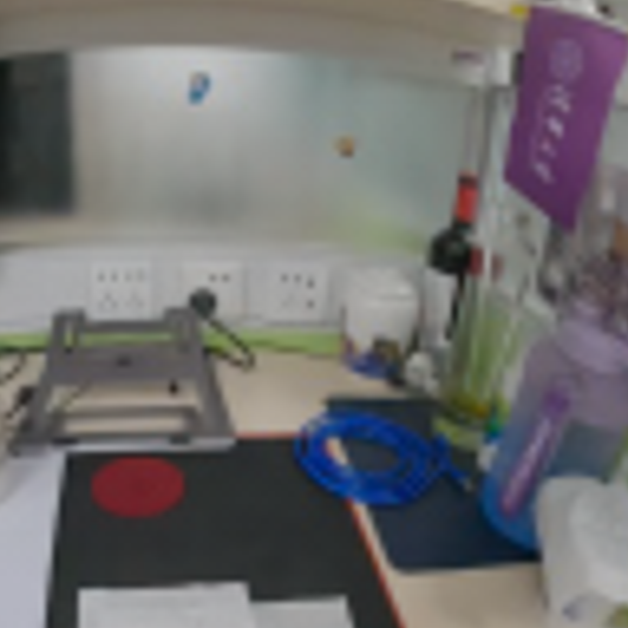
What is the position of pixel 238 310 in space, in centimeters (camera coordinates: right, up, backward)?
(-9.8, 0.6, -76.0)

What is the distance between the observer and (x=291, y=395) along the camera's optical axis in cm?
69.4

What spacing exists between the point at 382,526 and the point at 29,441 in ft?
1.182

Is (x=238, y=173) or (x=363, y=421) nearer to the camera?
(x=363, y=421)

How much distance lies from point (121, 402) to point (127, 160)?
31.1cm

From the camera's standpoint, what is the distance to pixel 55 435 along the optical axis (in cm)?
53.2

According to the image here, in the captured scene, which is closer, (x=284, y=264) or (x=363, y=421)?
(x=363, y=421)

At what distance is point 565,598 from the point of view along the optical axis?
1.098 feet

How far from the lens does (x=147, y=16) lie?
60.7 centimetres

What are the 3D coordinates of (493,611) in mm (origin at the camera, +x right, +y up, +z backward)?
(157, -226, -404)

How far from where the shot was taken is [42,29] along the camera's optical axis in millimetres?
580

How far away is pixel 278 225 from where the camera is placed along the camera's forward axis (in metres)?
0.768

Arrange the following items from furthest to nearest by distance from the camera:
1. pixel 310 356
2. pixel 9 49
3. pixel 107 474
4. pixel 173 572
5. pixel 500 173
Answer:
1. pixel 310 356
2. pixel 500 173
3. pixel 9 49
4. pixel 107 474
5. pixel 173 572

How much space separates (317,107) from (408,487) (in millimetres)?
479

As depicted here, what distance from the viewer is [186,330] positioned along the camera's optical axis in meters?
0.671

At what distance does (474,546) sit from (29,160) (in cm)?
67.4

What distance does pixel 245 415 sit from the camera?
25.09 inches

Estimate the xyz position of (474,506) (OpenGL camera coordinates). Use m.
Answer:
(0.164, -0.179, -0.530)

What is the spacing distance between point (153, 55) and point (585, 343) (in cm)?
57.1

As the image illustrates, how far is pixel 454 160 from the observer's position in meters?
0.783

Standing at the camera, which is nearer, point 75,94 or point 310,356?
point 75,94

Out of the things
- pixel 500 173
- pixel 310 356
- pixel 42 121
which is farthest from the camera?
pixel 310 356

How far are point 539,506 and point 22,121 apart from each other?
2.330ft
